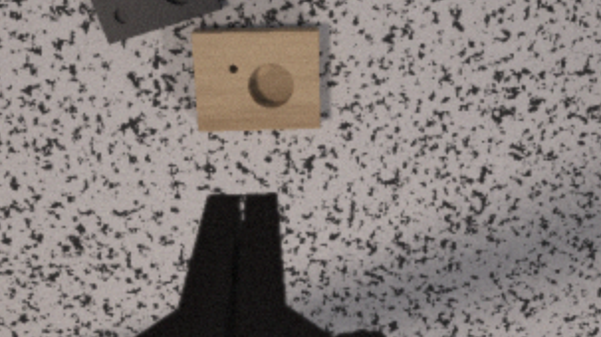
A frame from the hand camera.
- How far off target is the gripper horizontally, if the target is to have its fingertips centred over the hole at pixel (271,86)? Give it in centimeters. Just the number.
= 5.0
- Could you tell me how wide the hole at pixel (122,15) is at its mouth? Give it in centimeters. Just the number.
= 1.0
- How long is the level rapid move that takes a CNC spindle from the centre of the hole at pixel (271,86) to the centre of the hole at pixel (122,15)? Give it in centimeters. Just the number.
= 10.6
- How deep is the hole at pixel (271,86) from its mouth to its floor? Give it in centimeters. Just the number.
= 1.1
